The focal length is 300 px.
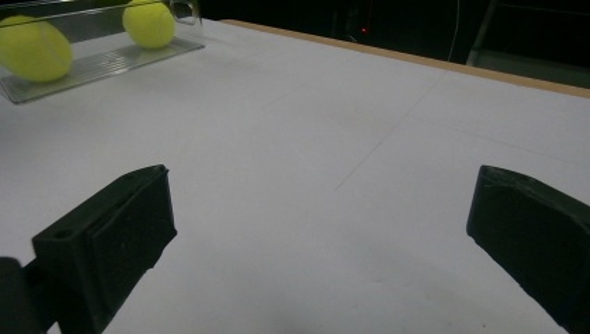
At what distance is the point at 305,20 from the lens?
1406 millimetres

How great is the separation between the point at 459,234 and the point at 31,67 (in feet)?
1.331

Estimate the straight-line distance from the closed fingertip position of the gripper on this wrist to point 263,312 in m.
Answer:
0.069

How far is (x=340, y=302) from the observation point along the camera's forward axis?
0.144m

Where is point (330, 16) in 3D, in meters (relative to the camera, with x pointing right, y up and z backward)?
(0.172, 0.710, -1.404)

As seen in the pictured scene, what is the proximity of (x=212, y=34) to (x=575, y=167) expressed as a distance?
507 millimetres

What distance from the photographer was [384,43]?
5.596 feet

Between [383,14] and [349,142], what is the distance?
1.698m

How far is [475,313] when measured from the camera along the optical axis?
140mm

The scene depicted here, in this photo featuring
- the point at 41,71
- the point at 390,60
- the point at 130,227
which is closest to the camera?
the point at 130,227

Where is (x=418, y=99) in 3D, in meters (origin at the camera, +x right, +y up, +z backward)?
(0.131, 0.072, -0.318)

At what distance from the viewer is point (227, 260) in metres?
0.162

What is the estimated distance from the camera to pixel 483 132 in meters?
0.268

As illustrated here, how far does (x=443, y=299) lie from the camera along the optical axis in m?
0.145

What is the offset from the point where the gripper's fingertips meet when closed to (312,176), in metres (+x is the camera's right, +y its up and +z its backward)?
(0.004, 0.002, -0.106)

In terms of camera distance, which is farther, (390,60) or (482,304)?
(390,60)

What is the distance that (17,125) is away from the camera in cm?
26.9

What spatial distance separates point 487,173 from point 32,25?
0.390 metres

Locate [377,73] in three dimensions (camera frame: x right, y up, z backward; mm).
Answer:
(105, 119, -376)

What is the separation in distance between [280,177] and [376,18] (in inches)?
70.11

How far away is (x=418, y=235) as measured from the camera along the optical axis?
0.577 feet

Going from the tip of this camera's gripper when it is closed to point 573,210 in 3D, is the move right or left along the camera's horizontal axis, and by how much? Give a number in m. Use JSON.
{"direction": "right", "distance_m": 0.052}

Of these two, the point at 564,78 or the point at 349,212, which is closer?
the point at 349,212

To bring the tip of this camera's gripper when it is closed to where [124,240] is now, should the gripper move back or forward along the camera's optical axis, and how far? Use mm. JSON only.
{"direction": "back", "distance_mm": 45}

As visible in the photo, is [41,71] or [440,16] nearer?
[41,71]

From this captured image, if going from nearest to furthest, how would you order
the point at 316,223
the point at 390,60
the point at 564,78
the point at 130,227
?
the point at 130,227 < the point at 316,223 < the point at 390,60 < the point at 564,78

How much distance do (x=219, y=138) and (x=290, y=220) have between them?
0.360 feet
